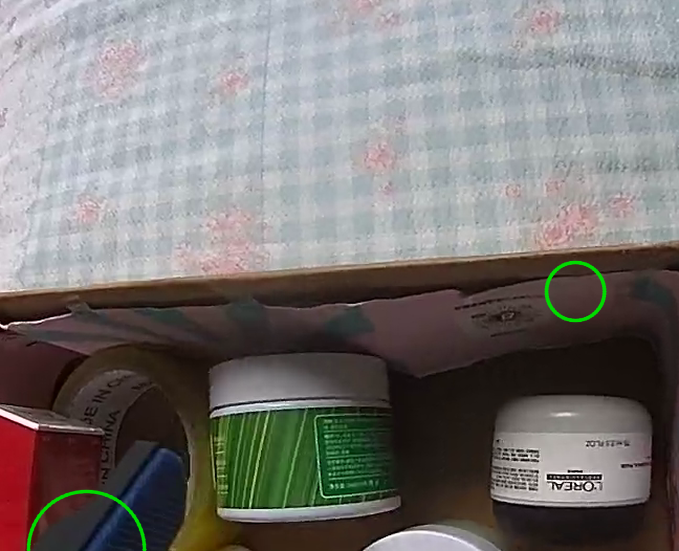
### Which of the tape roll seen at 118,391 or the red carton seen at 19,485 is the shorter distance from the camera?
the red carton

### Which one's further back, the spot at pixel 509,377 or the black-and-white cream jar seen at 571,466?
the spot at pixel 509,377

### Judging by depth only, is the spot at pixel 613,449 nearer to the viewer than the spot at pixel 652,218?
yes

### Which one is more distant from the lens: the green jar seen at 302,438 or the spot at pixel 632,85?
the spot at pixel 632,85

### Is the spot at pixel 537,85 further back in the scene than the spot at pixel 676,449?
yes

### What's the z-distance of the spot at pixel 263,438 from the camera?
20.7 cm

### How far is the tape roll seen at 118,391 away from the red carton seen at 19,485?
7.4 cm

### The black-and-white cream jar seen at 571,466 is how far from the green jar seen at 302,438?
8.6 cm

